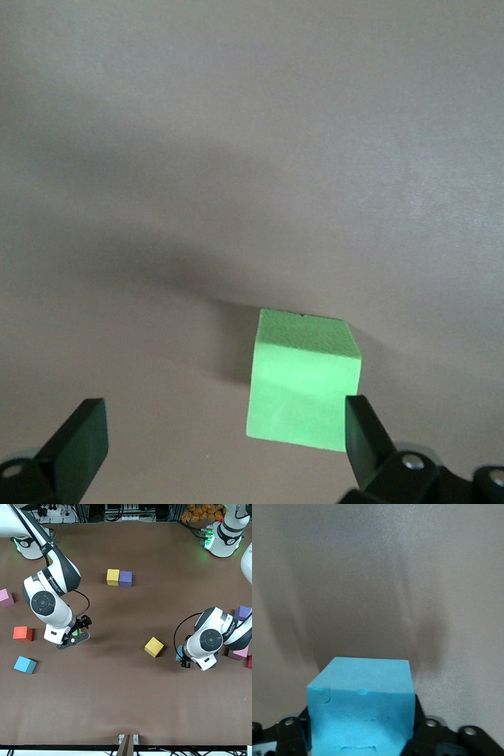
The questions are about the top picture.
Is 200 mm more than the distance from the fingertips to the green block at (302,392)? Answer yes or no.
Yes.
